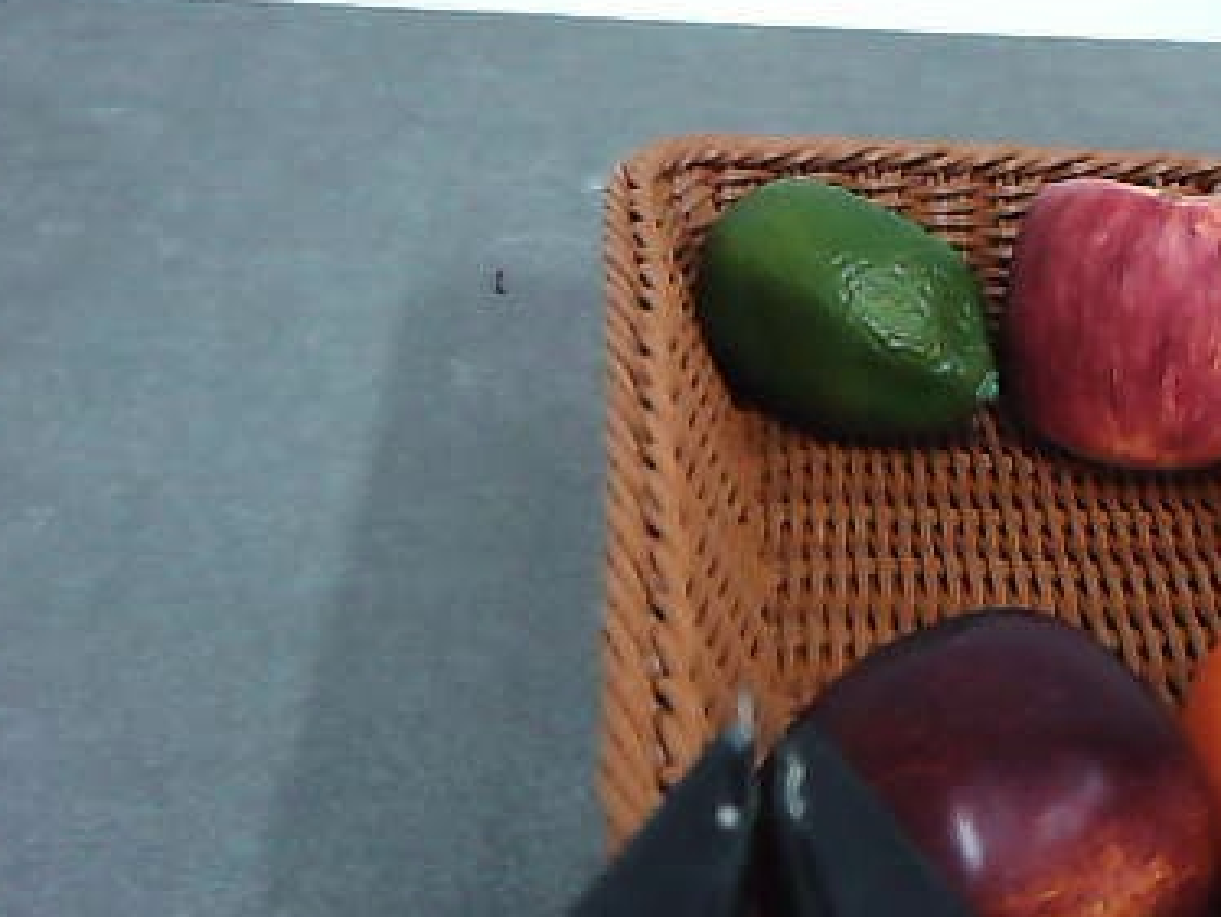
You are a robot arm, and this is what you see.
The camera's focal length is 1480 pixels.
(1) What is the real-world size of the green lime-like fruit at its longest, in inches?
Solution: Approximately 3.2 inches.
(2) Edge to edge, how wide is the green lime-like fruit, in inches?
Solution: Approximately 2.3 inches.
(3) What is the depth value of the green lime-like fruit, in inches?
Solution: Approximately 13.9 inches.
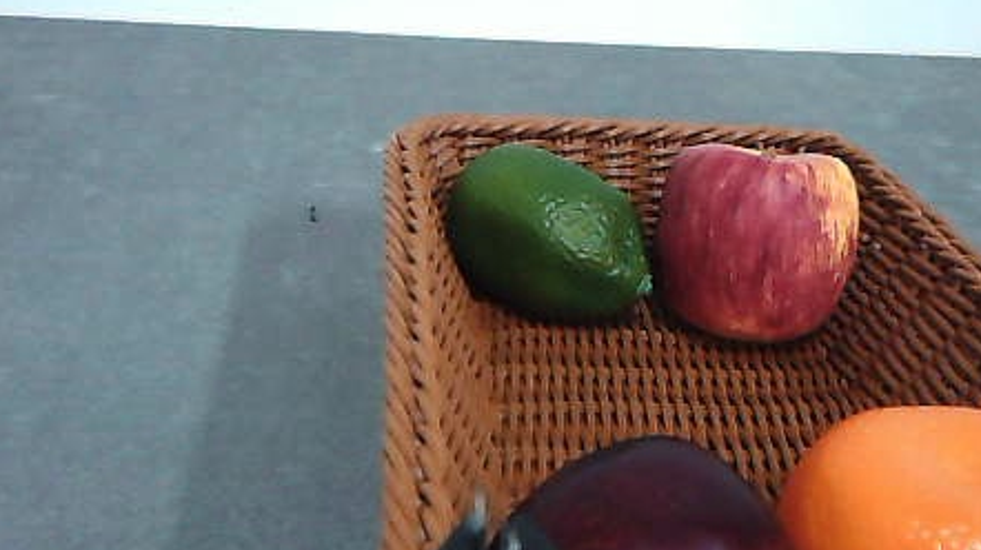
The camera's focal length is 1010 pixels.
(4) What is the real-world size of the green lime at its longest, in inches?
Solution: Approximately 3.2 inches.
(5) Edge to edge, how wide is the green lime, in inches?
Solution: Approximately 2.2 inches.
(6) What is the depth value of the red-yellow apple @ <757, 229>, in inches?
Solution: Approximately 13.3 inches.
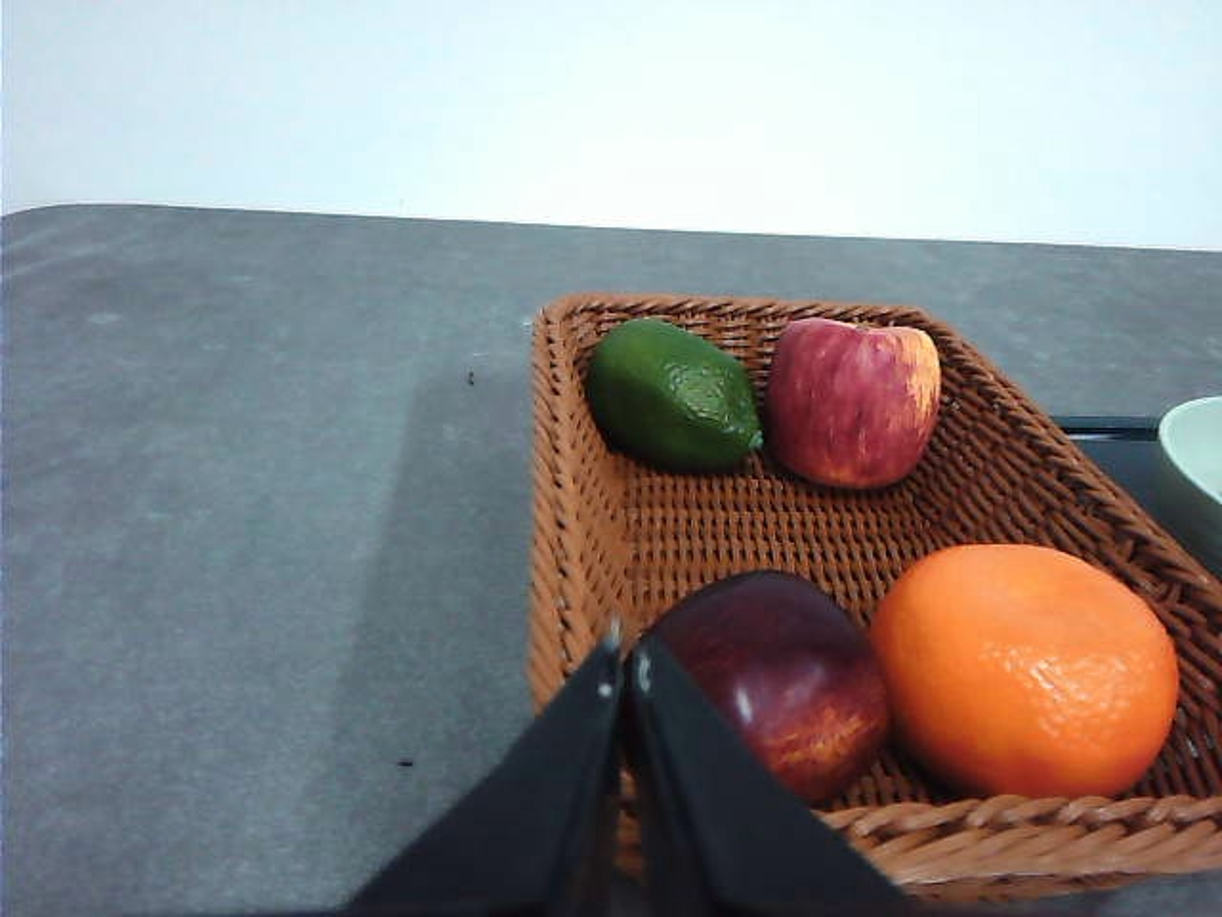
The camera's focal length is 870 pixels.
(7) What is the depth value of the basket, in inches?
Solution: Approximately 13.4 inches.
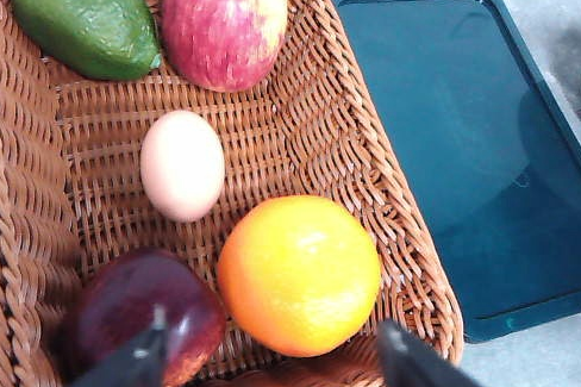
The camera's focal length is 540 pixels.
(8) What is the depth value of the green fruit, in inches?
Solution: Approximately 11.0 inches.
